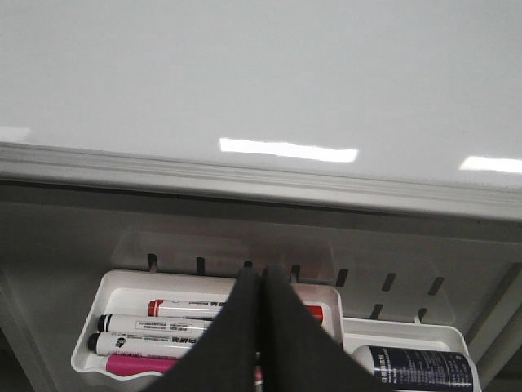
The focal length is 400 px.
After going 80 millimetres forward, am I still short of the red marker @ (x=197, y=307)? Return a boolean. true
Distance from the jaw tips to the dark blue bottle @ (x=420, y=370) along the approach axis? Answer in a sentence. To be level with the dark blue bottle @ (x=420, y=370), the gripper must still advance 152 millimetres.
For a student exercise: find the displacement, in the gripper frame, from the fingertips to the small white plastic tray @ (x=90, y=335). Answer in a sentence. To bring the fingertips to the small white plastic tray @ (x=90, y=335), the gripper must move 130 millimetres to the left, 142 millimetres down and 151 millimetres forward.
